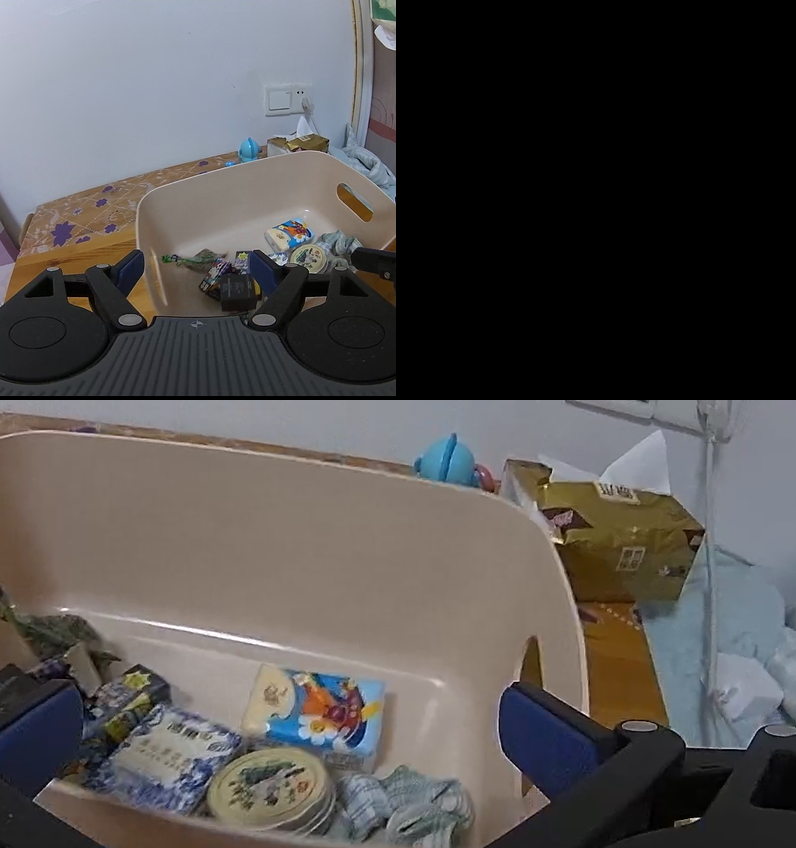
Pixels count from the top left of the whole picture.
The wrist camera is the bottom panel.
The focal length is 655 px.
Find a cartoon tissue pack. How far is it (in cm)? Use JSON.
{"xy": [319, 703], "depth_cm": 31.0}
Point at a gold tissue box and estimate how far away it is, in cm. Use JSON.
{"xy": [611, 538], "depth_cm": 40.3}
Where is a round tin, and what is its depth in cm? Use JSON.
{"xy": [272, 784], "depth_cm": 26.3}
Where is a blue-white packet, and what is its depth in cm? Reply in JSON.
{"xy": [165, 748], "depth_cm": 28.0}
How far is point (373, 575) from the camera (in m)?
0.34
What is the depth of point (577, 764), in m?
0.10
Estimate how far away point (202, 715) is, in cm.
32.6
